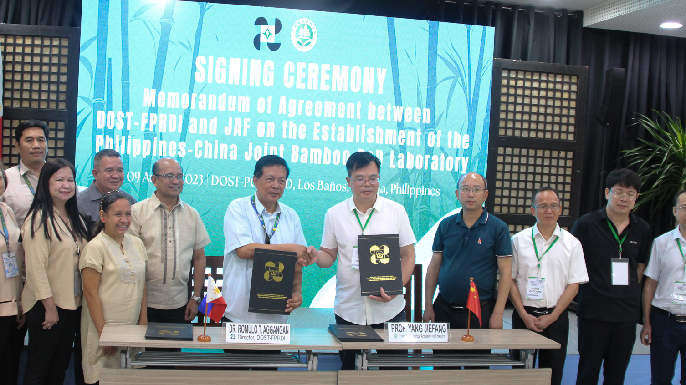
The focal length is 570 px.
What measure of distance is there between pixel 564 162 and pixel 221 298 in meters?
3.86

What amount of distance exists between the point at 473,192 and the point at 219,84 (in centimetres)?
242

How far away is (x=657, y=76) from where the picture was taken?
594 centimetres

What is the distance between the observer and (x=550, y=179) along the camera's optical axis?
17.2ft

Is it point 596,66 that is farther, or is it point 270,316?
point 596,66

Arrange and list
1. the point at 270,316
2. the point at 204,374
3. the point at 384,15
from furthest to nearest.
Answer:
the point at 384,15 > the point at 270,316 > the point at 204,374

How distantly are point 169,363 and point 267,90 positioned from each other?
2685mm

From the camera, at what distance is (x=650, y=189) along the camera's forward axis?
216 inches

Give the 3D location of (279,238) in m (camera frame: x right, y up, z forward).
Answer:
(-0.33, -0.24, 2.87)

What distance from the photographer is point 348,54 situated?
4.75 meters

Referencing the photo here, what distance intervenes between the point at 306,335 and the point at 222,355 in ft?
1.34

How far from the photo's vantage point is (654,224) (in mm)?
5895

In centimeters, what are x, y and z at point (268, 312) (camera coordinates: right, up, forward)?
(-35, -56, 259)

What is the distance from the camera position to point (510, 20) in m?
5.54

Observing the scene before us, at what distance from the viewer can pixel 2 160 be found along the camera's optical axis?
14.2 ft

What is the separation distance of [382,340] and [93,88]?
123 inches

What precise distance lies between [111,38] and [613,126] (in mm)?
4757

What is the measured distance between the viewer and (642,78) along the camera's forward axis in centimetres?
593

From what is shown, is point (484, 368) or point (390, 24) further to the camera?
point (390, 24)

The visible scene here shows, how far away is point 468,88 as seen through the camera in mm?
4996

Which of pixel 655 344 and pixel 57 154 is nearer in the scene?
pixel 655 344

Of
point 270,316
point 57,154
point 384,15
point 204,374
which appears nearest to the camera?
point 204,374

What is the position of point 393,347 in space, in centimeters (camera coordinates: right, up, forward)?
(22, -69, 252)
